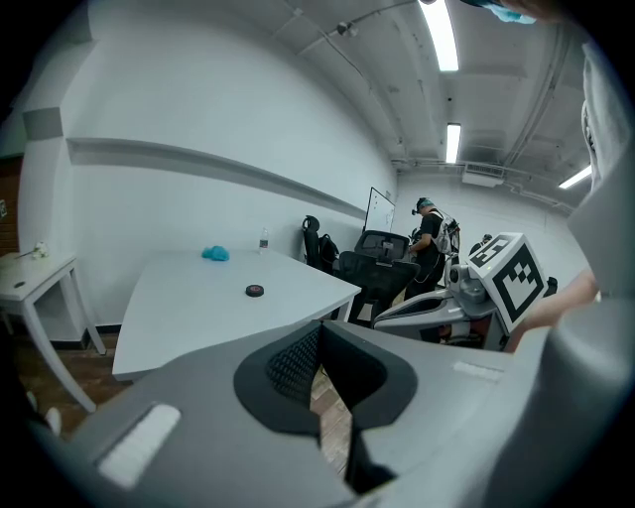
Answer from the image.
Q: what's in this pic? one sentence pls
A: A wide fisheye view from a gripper in a white-walled room, with a white table holding a few small items, office chairs, and a person standing near a whiteboard in the background.
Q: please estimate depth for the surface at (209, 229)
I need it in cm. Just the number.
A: 106.0
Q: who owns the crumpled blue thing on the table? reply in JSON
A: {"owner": null, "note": "can't tell from the photo"}
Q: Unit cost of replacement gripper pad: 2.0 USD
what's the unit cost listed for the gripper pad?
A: 2.0 USD
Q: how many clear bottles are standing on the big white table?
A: There is one clear bottle on the table.
